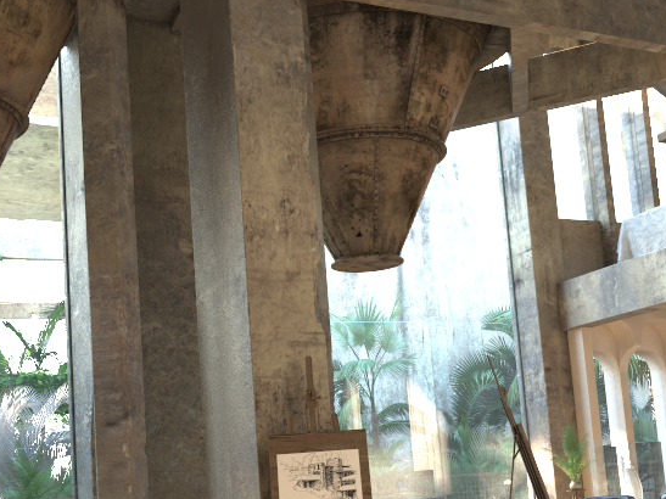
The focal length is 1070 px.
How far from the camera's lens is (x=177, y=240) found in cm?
1163

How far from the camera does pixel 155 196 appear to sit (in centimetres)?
1164

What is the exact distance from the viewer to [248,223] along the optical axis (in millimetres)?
8114

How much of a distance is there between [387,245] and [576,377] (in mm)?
5259

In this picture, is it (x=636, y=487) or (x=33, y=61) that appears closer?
(x=33, y=61)

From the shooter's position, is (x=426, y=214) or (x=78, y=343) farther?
(x=426, y=214)

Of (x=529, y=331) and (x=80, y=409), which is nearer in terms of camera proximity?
(x=80, y=409)

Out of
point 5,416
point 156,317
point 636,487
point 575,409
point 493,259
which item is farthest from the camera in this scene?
point 493,259

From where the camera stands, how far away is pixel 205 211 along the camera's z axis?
28.9 feet

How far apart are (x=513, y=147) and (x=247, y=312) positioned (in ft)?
31.0

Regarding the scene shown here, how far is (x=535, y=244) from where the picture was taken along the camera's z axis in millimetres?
16049

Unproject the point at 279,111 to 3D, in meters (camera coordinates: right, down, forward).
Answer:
(-0.42, -1.07, 8.47)

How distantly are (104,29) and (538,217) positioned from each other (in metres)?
8.49

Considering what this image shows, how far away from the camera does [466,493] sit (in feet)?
169

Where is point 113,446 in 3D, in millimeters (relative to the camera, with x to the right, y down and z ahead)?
(-1818, 1628, 8736)

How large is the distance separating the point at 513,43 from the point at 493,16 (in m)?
0.74

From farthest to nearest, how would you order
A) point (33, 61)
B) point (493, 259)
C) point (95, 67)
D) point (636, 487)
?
point (493, 259)
point (636, 487)
point (33, 61)
point (95, 67)

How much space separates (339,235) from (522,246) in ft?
17.0

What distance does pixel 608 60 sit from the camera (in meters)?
13.3

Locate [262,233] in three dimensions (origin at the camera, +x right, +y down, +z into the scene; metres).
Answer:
(-0.54, -0.12, 8.15)

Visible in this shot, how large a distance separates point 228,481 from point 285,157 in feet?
8.37

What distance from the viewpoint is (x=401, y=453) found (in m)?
56.0

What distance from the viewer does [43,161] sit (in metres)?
50.2
